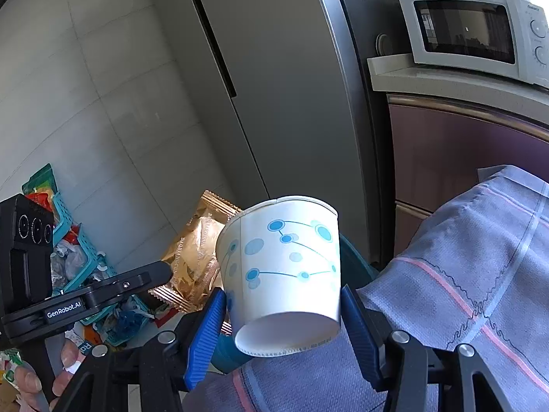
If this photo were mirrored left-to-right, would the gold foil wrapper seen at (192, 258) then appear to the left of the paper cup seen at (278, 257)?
no
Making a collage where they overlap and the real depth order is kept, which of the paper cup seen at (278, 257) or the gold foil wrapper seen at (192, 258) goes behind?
the gold foil wrapper
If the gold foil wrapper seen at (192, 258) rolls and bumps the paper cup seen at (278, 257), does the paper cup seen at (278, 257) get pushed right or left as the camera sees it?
right
